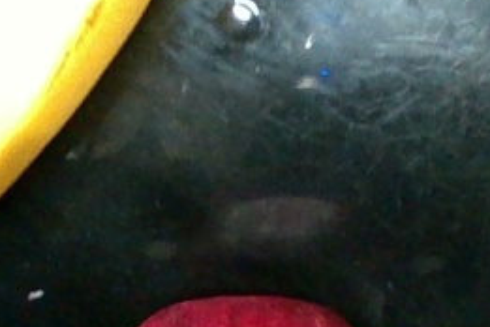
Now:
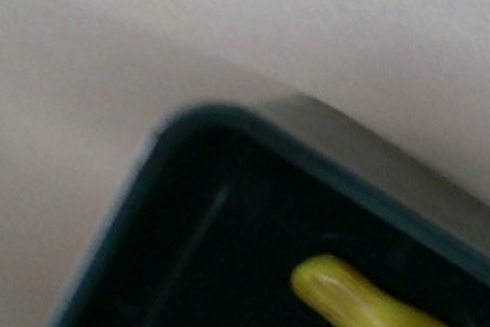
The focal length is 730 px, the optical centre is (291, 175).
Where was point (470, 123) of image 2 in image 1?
out of view
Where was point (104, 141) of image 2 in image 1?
out of view
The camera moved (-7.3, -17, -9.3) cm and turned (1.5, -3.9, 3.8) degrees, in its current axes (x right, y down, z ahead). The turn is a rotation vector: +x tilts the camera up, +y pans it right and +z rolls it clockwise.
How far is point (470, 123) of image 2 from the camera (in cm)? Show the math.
Same point in image 1: out of view, so can't triangulate
Estimated depth: about 21.7 cm
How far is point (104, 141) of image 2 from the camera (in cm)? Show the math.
Same point in image 1: out of view, so can't triangulate
Estimated depth: about 23.5 cm
